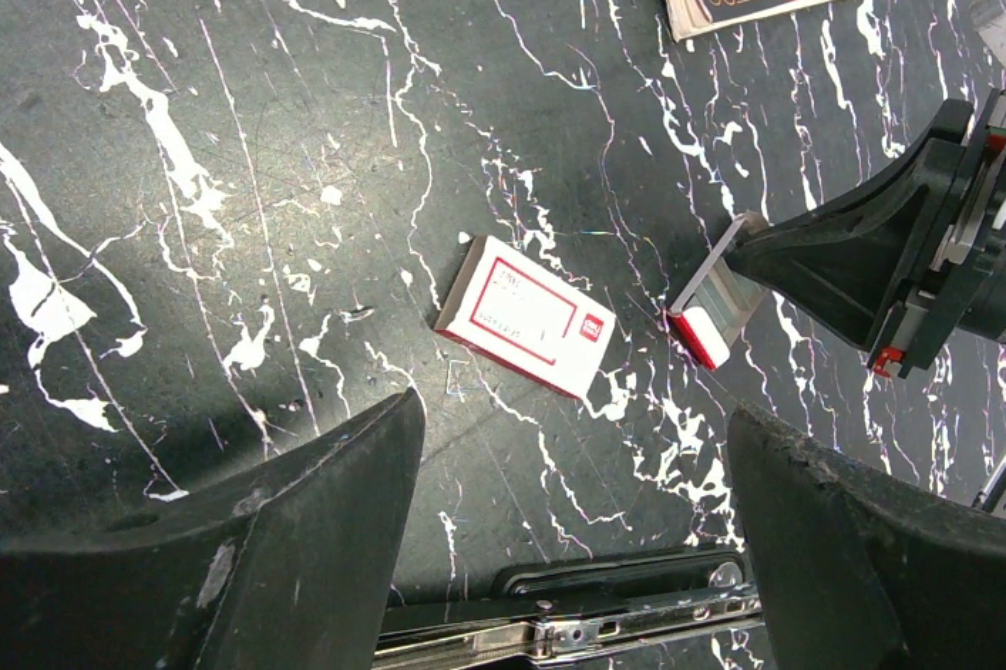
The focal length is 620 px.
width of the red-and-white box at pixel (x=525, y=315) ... 4.0 cm
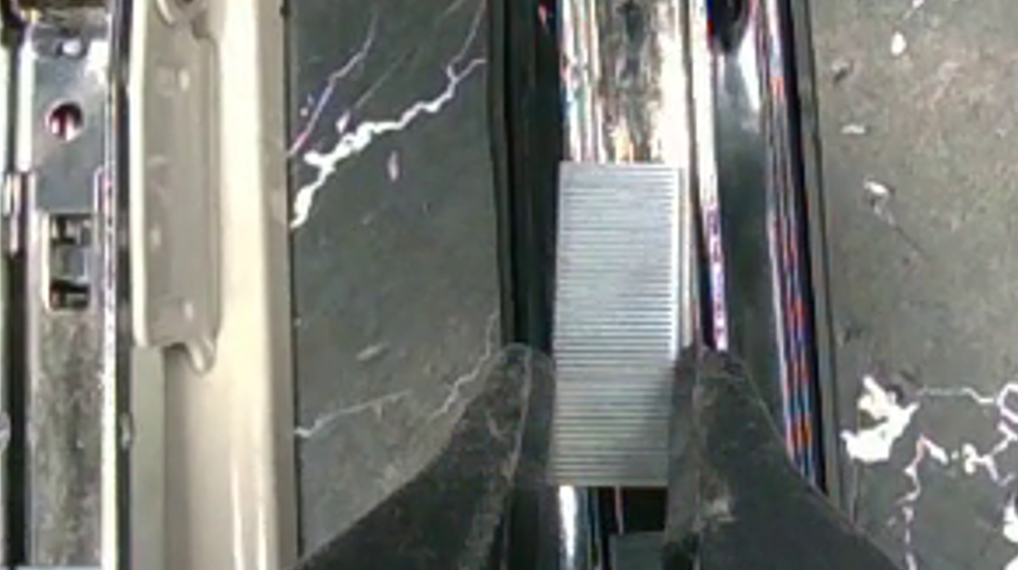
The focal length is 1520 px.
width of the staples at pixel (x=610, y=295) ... 1.3 cm
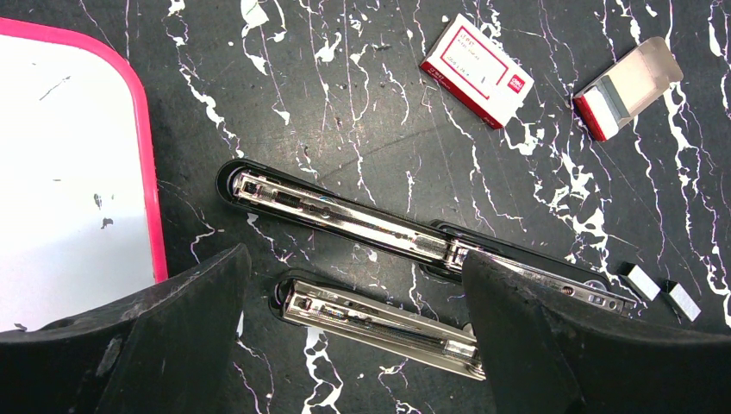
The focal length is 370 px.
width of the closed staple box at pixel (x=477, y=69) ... 4.1 cm
